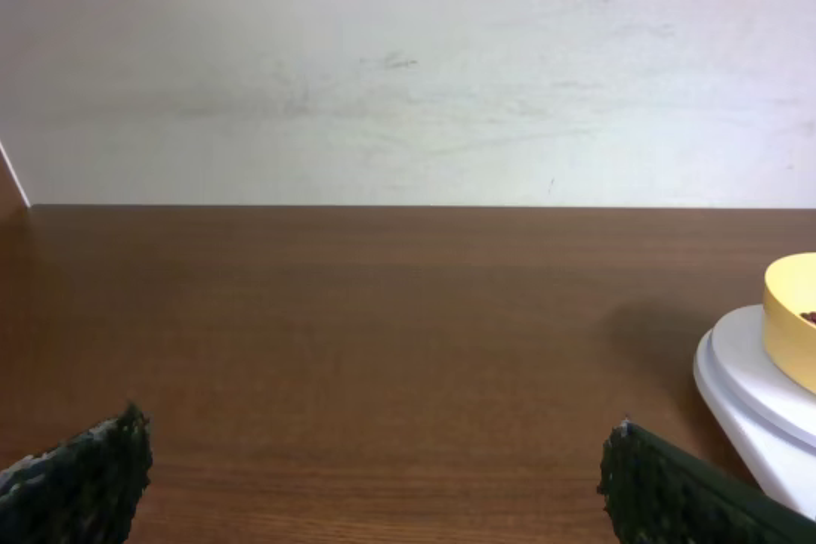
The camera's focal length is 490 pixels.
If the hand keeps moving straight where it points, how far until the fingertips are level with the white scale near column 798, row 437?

About 5.0in.

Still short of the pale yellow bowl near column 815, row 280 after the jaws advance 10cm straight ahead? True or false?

True

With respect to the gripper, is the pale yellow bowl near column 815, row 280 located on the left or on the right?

right

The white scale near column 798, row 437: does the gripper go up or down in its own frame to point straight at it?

Go down.

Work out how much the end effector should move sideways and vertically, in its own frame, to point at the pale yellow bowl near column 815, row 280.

Move the gripper 11.1in right and 2.8in down.

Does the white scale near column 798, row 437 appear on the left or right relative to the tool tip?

Should be right.

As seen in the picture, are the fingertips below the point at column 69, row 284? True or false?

True.

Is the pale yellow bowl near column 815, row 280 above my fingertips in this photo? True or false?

True.

